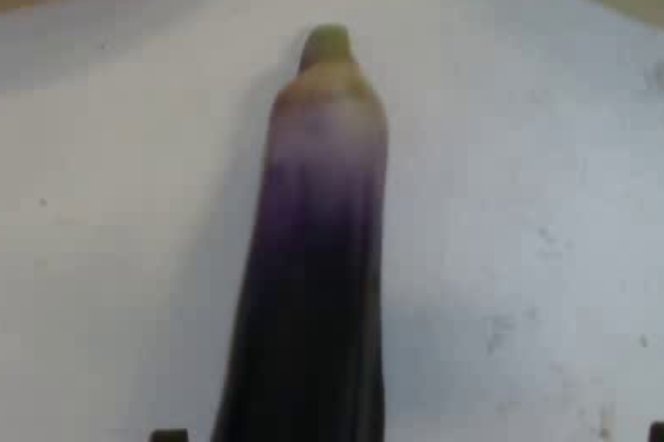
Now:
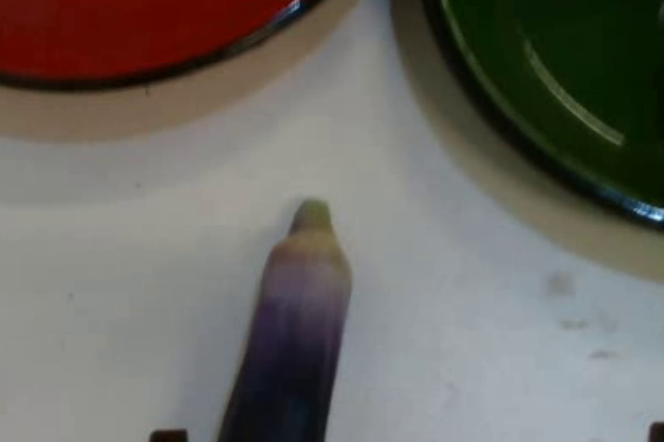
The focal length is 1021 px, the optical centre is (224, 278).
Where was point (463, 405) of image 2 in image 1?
[562, 254]
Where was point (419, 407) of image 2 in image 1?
[505, 266]
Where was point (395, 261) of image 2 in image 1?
[445, 85]
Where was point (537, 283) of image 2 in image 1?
[636, 80]
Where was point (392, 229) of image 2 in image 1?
[434, 45]
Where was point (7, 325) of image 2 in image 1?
out of view
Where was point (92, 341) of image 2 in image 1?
[79, 254]
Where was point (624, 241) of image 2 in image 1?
out of view
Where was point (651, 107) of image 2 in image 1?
out of view
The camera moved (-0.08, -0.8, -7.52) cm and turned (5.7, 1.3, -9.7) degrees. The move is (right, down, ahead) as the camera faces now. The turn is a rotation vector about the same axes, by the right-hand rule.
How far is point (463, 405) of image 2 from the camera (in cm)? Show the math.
Same point in image 1: (562, 254)
Lens distortion: small
Without the rotation = (562, 254) rotated by (-5.7, -1.3, 9.7) degrees = (529, 410)
Parallax in x = 529 - 463 = 66 px
Pixels from centre = 529 - 224 = 305 px
Depth = (focal length * move right - pixels from centre * move ahead) / parallax = (1021 * (-0.08) - 305 * (-7.52)) / 66 = (-81.68 - (-2293.6)) / 66 = 2211.92 / 66 = 33.5 cm
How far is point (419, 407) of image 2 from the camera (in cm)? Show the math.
Same point in image 1: (505, 266)
Lens distortion: small
Without the rotation = (505, 266) rotated by (-5.7, -1.3, 9.7) degrees = (471, 413)
Parallax in x = 471 - 419 = 52 px
Pixels from centre = 471 - 224 = 247 px
Depth = (focal length * move right - pixels from centre * move ahead) / parallax = (1021 * (-0.08) - 247 * (-7.52)) / 52 = (-81.68 - (-1857.44)) / 52 = 1775.76 / 52 = 34.1 cm
